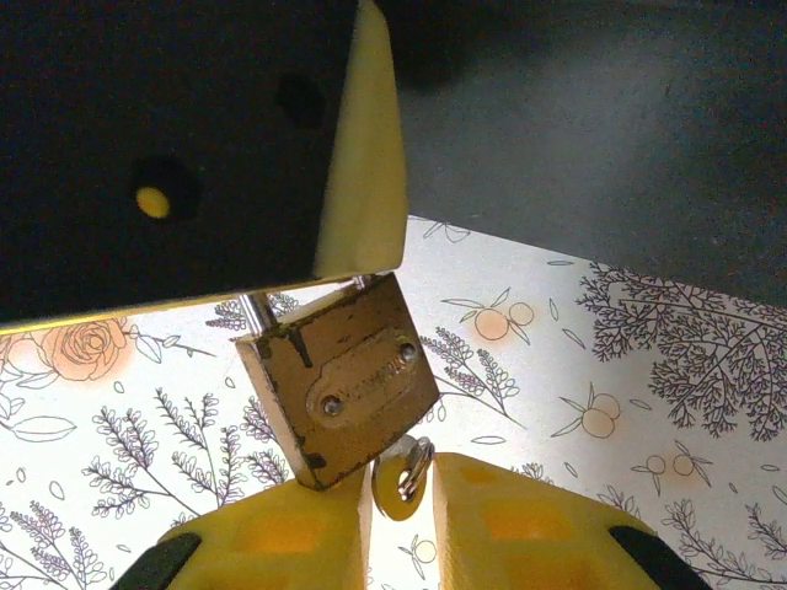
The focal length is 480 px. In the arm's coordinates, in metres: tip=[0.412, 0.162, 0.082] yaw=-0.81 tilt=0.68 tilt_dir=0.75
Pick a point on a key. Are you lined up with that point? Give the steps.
Key: pixel (399, 477)
Spot straight below the gripper: (403, 477)
Error right in the image ≈ -0.001 m
Error up in the image ≈ 0.001 m
Image right, in the arm's axes = (cos(yaw), sin(yaw)) = (cos(-0.81), sin(-0.81)) = (0.689, -0.724)
Image up, in the arm's axes = (-sin(yaw), cos(yaw)) = (0.724, 0.689)
Move = error right · image right + error up · image up = -0.001 · (0.689, -0.724) + 0.001 · (0.724, 0.689) = (0.000, 0.001) m
Goal = tip + move = (0.412, 0.162) + (0.000, 0.001) = (0.412, 0.163) m
Length of the move = √(0.000² + 0.001²) = 0.001 m
Lined up (within 0.02 m)? 0.001 < 0.02, so yes
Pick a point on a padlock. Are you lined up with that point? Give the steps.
Padlock: pixel (344, 391)
Spot straight below the gripper: (403, 477)
Error right in the image ≈ -0.009 m
Error up in the image ≈ 0.015 m
Image right, in the arm's axes = (cos(yaw), sin(yaw)) = (cos(-0.81), sin(-0.81)) = (0.689, -0.724)
Image up, in the arm's axes = (-sin(yaw), cos(yaw)) = (0.724, 0.689)
Move = error right · image right + error up · image up = -0.009 · (0.689, -0.724) + 0.015 · (0.724, 0.689) = (0.005, 0.017) m
Goal = tip + move = (0.412, 0.162) + (0.005, 0.017) = (0.417, 0.179) m
Length of the move = √(0.005² + 0.017²) = 0.018 m
Lined up (within 0.02 m)? 0.018 < 0.02, so yes
